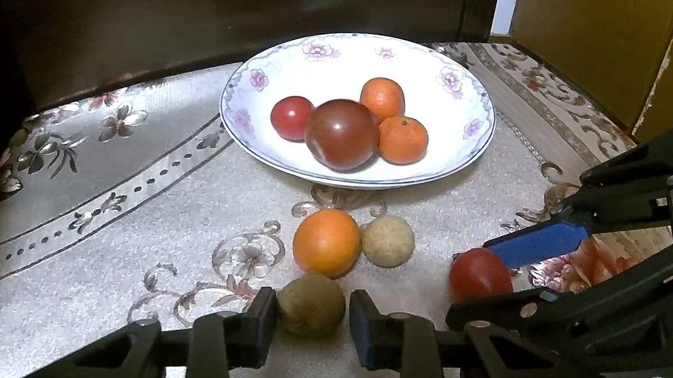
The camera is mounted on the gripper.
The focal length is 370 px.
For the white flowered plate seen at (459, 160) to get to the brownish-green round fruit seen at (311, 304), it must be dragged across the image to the left.
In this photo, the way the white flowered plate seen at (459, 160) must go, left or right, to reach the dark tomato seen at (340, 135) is left.
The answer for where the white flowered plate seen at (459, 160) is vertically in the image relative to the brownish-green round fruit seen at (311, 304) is up.
